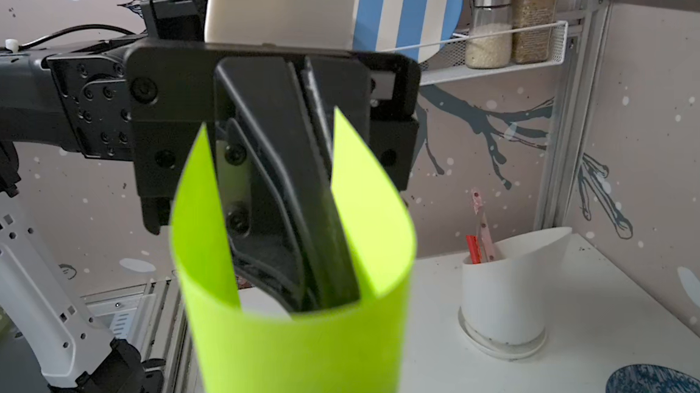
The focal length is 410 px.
**Question:** Next: overall length of the white cup. Measure in m. Leave out the unit.
**Answer:** 0.161

**Question:** Estimate the distance between the camera and the white cup. Measure in m. Leave out the unit.
**Answer:** 0.509

